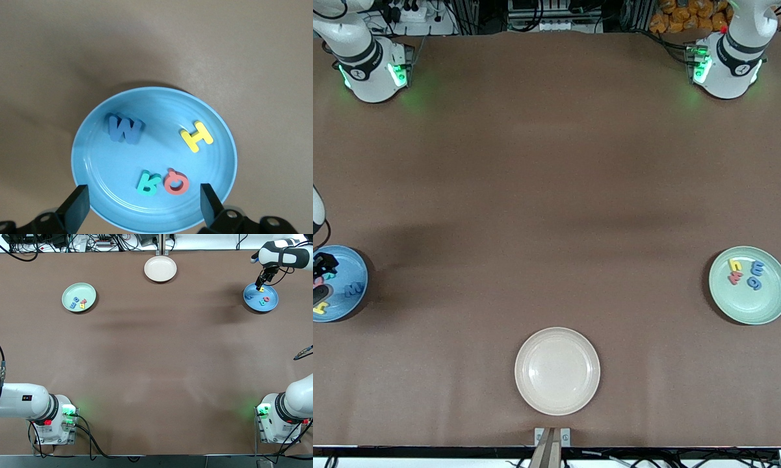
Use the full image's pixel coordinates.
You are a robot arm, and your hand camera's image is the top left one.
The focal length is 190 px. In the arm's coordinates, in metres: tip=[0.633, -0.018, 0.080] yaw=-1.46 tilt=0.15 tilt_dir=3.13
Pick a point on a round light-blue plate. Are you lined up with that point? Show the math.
Round light-blue plate: pixel (98, 161)
Where the gripper would land: (149, 148)
Offset right in the image ≈ -0.065 m
Offset up in the image ≈ -0.016 m
Image right, in the arm's axes = (cos(yaw), sin(yaw)) = (cos(-1.46), sin(-1.46)) = (0.111, -0.994)
Image up, in the arm's axes = (-sin(yaw), cos(yaw)) = (0.994, 0.111)
Move = offset right × image right + offset up × image up = -0.065 × (0.111, -0.994) + (-0.016) × (0.994, 0.111) = (-0.023, 0.063) m
New position = tip + move = (0.633, -0.018) + (-0.023, 0.063) = (0.610, 0.045) m
Length of the move = √((-0.023)² + 0.063²) = 0.067 m
Lined up (within 0.02 m)? 0.067 ≥ 0.02, so no
